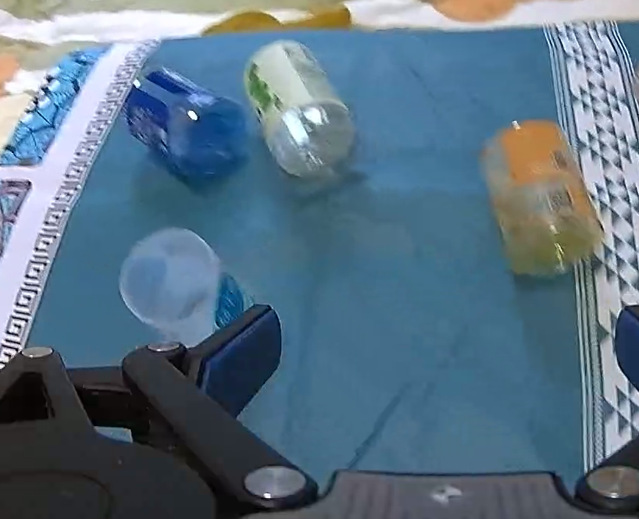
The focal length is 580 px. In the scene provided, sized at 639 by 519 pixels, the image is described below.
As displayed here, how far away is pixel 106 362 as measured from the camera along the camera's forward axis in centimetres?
39.0

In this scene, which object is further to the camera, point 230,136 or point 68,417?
point 230,136

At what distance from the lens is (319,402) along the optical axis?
13.54 inches

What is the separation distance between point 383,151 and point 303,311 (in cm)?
13.9

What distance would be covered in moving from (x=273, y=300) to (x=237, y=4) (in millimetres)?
681

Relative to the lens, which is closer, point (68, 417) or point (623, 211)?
point (68, 417)

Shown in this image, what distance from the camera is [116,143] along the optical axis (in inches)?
19.74

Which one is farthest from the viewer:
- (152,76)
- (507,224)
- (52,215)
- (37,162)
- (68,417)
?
(37,162)

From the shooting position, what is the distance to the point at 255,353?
12.6 centimetres

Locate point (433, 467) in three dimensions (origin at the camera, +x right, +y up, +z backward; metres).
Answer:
(0.059, -0.118, -0.309)

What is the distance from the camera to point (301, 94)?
0.389 m

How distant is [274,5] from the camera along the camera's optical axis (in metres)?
0.869

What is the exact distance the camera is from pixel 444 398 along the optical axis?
0.329 meters

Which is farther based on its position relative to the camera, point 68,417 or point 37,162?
point 37,162

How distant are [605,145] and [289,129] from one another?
23.2cm

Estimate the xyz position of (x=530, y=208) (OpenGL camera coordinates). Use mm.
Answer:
(120, 28, -318)

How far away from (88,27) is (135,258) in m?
0.826

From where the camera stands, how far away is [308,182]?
42.8cm

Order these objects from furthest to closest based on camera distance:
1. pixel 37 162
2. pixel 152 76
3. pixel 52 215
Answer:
pixel 37 162
pixel 52 215
pixel 152 76

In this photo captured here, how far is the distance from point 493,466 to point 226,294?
177 mm

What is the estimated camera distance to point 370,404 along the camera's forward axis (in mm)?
336

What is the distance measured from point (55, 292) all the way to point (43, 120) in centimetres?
21.1

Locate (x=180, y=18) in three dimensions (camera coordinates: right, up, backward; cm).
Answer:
(-25.0, 39.3, -90.8)
